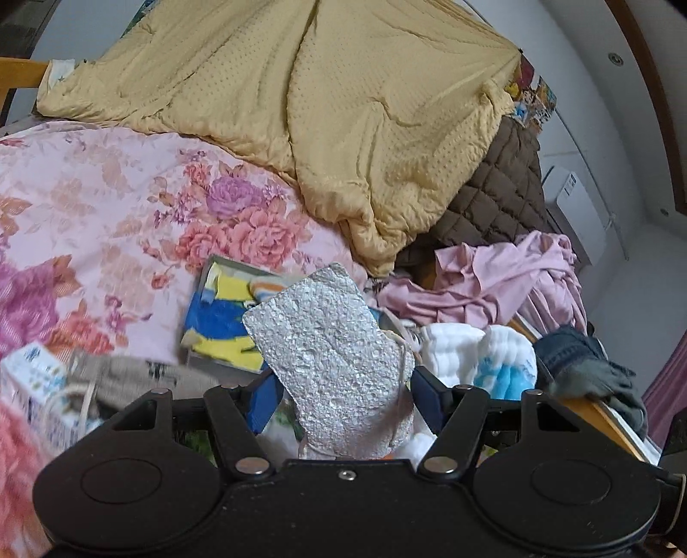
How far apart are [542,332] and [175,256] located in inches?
29.80

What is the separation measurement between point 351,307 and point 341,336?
0.042 feet

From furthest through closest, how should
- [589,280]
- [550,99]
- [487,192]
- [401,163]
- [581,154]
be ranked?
[589,280], [581,154], [550,99], [401,163], [487,192]

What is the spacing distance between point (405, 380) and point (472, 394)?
0.04m

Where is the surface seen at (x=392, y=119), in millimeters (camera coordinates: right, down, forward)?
(148, -583, 937)

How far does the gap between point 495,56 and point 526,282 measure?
3.681 ft

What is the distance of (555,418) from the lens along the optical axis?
0.247 ft

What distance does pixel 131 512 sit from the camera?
0.04 meters

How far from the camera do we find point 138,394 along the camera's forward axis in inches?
6.85

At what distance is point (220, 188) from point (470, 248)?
0.59 meters

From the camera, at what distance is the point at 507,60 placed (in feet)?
3.33

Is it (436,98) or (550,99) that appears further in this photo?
(550,99)

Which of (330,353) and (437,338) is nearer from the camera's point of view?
(330,353)

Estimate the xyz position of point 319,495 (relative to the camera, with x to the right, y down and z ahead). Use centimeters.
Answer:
(-0.5, 3.7, 5.2)

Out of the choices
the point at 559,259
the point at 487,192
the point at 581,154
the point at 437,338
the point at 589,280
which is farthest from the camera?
the point at 589,280

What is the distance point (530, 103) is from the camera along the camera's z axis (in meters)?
1.21

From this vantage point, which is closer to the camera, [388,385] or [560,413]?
[560,413]

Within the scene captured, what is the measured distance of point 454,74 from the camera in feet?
3.14

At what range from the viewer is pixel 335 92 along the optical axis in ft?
2.78

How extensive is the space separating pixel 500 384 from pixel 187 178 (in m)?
0.62

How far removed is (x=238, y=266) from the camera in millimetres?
510

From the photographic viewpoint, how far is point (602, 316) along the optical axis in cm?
227.9

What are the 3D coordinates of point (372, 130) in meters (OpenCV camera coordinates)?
(0.078, -0.526, 0.923)
